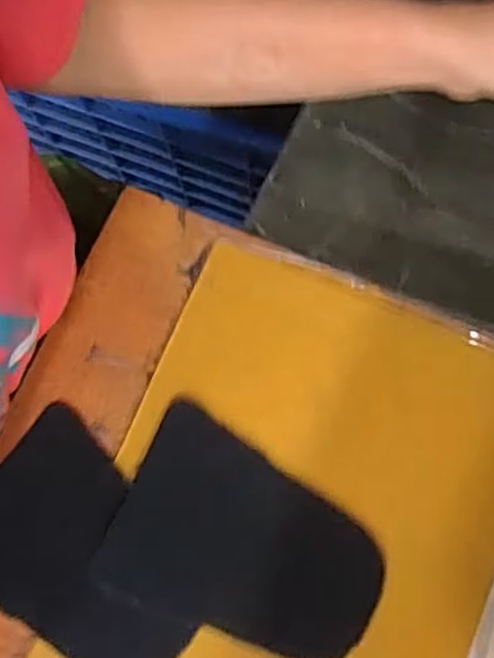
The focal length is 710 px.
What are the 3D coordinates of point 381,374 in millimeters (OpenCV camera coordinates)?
(73, 24, 394)

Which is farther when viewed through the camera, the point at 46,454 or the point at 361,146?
the point at 361,146

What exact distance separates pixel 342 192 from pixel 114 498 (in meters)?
0.232

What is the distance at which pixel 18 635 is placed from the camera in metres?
0.380

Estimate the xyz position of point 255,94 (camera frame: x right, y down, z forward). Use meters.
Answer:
(0.005, -0.131, 0.387)

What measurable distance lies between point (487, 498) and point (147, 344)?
20.0 cm

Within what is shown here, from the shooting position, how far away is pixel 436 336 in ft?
1.309

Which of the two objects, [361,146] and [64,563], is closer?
[64,563]

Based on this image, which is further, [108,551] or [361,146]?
[361,146]

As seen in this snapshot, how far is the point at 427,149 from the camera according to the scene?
1.538ft

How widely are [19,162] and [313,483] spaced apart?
0.229 meters

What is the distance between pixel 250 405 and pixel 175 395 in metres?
0.043

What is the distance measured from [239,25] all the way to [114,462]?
0.243 meters

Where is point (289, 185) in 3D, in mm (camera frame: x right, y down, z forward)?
(27, -94, 457)

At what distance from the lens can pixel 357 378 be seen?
0.393 meters

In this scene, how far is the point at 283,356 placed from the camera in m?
0.396

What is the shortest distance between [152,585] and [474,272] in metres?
0.263

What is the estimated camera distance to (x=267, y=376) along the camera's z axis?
0.395 meters

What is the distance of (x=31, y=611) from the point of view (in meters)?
0.374

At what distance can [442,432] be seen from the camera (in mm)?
390

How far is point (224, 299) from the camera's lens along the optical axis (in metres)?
0.408
